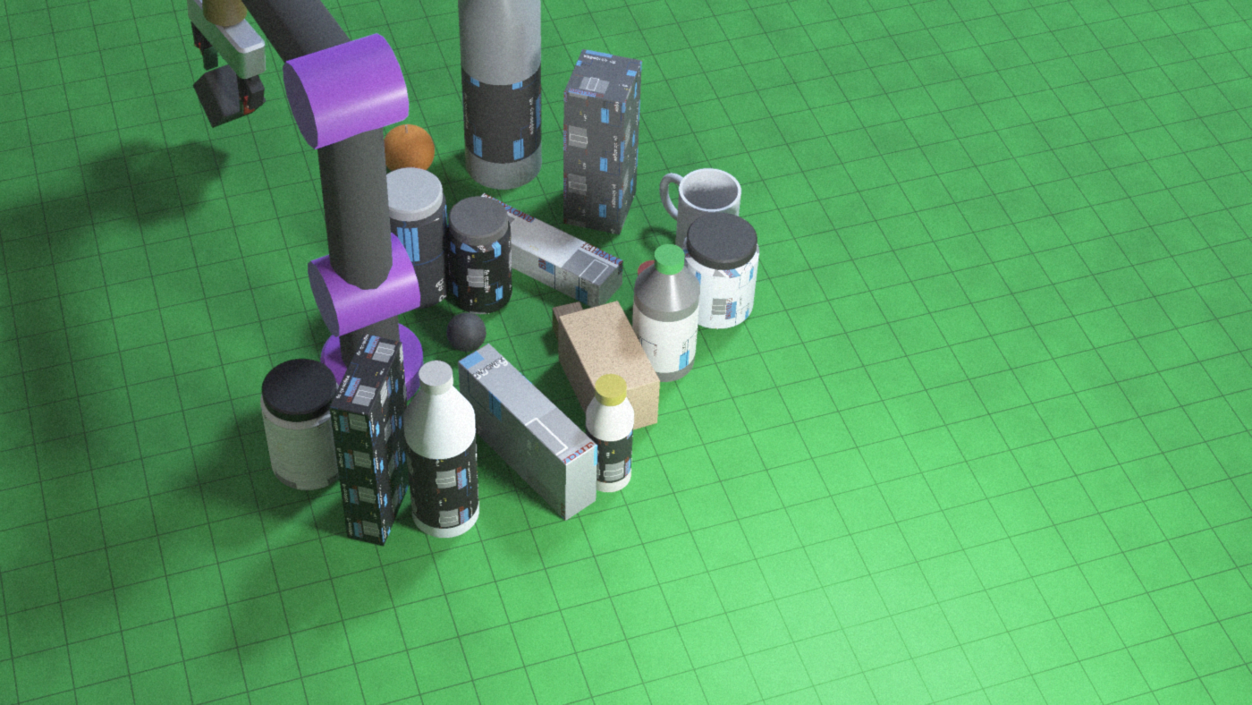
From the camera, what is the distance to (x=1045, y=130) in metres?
2.26

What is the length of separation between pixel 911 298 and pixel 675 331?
0.30 meters

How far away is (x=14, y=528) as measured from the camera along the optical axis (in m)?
1.84

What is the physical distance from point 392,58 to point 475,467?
398 millimetres

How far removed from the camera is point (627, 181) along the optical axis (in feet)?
6.88

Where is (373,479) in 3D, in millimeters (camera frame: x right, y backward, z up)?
(-233, -1756, -117)

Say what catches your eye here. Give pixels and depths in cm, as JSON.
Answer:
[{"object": "box", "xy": [601, 140], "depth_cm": 202.6}]

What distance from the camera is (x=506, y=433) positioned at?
73.62 inches

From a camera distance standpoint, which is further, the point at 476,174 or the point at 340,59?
the point at 476,174

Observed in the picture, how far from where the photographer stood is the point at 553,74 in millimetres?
2303

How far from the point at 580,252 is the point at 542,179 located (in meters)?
0.17

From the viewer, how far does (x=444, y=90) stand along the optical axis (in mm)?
2278

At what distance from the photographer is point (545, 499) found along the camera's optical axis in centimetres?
187.6

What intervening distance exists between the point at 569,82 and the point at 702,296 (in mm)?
265

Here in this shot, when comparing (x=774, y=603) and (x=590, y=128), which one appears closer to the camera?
(x=774, y=603)

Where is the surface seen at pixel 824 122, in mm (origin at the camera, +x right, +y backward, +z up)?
(235, -2259, 274)

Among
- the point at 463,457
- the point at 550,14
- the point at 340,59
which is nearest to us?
the point at 340,59

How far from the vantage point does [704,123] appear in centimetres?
225.1
